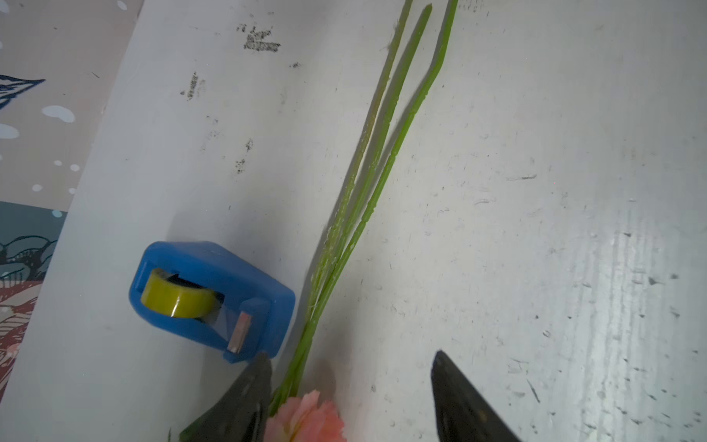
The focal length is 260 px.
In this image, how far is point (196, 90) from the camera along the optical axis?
11.19 inches

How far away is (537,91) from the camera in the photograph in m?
0.181

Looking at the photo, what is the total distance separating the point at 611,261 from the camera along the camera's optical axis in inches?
6.10

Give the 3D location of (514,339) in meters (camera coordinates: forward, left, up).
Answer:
(0.163, -0.098, -0.068)

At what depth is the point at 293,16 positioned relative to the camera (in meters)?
0.258

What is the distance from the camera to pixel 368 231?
201 millimetres

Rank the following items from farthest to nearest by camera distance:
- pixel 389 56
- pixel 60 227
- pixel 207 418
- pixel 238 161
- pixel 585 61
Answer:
pixel 60 227, pixel 238 161, pixel 389 56, pixel 585 61, pixel 207 418

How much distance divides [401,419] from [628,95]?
24.0cm

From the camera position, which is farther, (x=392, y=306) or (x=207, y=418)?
(x=392, y=306)

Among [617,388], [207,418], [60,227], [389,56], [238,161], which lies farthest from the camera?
[60,227]

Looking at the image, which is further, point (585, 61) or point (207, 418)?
point (585, 61)

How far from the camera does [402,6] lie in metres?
0.223

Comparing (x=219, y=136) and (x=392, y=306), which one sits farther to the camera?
(x=219, y=136)

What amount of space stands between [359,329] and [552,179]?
6.28 inches

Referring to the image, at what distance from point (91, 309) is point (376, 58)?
1.238 ft

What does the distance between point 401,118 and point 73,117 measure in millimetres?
430

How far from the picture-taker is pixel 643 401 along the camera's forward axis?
14.2 cm

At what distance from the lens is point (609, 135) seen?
165mm

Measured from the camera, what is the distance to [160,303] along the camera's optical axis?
17.2 centimetres

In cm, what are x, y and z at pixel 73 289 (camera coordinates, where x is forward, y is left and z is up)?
(29.2, 31.7, -7.2)

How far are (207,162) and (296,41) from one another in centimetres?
14.3

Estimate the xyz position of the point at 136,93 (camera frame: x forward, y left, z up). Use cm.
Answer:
(31.6, 27.0, 14.8)

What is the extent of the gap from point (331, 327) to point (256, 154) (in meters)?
0.160
